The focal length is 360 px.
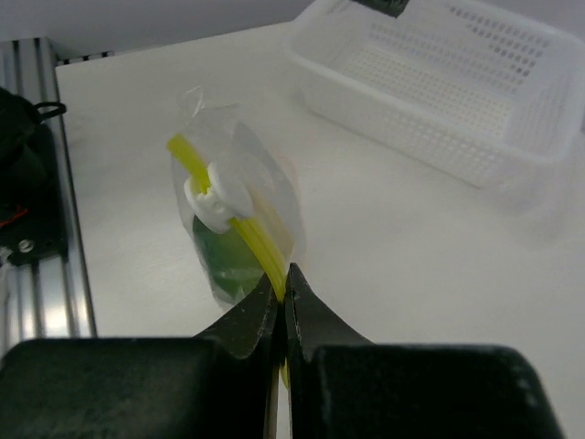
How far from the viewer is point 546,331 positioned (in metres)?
0.372

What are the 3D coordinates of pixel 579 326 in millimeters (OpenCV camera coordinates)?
(305, 111, 377)

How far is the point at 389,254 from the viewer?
40.6cm

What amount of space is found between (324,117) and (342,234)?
0.623ft

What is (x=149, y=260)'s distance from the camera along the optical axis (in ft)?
1.275

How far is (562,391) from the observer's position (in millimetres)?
343

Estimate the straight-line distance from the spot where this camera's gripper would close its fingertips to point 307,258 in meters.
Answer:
0.251

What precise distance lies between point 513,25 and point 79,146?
0.613 m

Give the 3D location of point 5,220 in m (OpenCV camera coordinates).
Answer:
(-0.313, -0.002, 0.385)

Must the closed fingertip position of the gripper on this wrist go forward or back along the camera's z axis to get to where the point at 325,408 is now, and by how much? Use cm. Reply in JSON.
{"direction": "back", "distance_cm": 11.7}

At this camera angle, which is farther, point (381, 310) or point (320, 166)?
point (320, 166)

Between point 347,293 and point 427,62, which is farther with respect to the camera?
point 427,62

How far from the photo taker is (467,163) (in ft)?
1.394

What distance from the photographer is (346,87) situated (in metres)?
0.404

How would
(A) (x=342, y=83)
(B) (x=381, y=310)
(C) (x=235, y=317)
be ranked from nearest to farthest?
(C) (x=235, y=317), (B) (x=381, y=310), (A) (x=342, y=83)

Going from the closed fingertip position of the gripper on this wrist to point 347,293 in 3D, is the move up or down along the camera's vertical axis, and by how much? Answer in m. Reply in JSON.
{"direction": "down", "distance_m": 0.055}

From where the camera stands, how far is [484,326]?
1.215 ft

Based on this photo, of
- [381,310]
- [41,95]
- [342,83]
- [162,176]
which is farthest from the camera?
[41,95]

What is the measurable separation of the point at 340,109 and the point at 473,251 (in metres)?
0.240

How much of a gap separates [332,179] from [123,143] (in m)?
0.278

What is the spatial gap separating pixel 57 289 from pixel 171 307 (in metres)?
0.121

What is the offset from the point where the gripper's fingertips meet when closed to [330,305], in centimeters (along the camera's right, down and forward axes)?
(4.3, 6.6, 22.4)

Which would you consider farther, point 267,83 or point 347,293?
point 267,83

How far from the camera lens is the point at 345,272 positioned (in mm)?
393

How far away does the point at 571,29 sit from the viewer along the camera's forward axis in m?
0.521

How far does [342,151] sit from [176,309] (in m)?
0.286

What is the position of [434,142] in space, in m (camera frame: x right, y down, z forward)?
(0.166, -0.094, 0.417)
